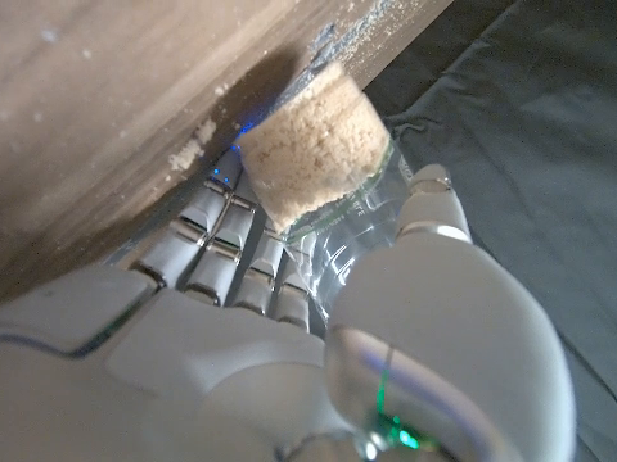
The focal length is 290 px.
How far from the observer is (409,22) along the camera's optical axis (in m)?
0.321

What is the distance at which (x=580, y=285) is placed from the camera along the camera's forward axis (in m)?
0.555

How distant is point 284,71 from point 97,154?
9.5 cm

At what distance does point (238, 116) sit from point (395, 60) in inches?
17.98

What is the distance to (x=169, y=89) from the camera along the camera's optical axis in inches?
3.11

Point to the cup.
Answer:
(318, 152)

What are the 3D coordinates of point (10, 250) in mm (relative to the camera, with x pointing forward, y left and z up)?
(75, 87, -5)

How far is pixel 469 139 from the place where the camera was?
1.700 feet

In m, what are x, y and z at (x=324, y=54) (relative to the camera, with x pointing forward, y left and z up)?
(0.167, -0.008, 0.093)

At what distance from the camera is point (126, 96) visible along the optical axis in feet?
0.224

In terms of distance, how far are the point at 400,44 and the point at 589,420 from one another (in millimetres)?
677

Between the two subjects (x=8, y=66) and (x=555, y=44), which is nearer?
(x=8, y=66)

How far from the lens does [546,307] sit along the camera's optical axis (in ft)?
1.772

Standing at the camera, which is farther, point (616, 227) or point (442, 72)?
point (616, 227)

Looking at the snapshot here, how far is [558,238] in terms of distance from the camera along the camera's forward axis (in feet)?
1.801

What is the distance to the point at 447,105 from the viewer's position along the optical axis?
1.679 feet

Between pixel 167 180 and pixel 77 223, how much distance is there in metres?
0.041

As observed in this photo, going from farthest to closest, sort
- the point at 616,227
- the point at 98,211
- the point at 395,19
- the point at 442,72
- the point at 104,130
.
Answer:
the point at 616,227 → the point at 442,72 → the point at 395,19 → the point at 98,211 → the point at 104,130
